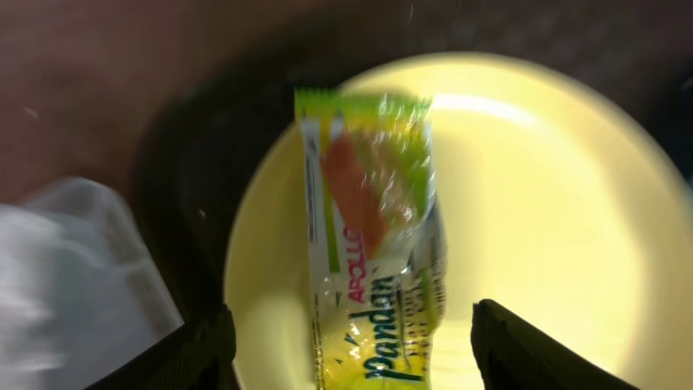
left/right distance from the fingertips to the snack wrapper at column 376, row 242
1.2 cm right
How far should the hand move laterally to line up with the yellow plate at column 561, row 190?
Options: 9.5 cm left | 9.5 cm right
9.5 cm right
Range to the snack wrapper at column 376, row 242?
Options: 14.1 cm | 25.1 cm | 44.9 cm | 80.2 cm
14.1 cm
In the wrist-mounted camera's picture, how far above or below the tool's aim does the yellow plate at column 561, row 190 appear?
0.6 cm up
What is the depth gap between the gripper fingertips and the yellow plate at column 561, row 190, along the approach direction only?
Options: 11.8 cm | 19.8 cm | 7.0 cm
7.0 cm
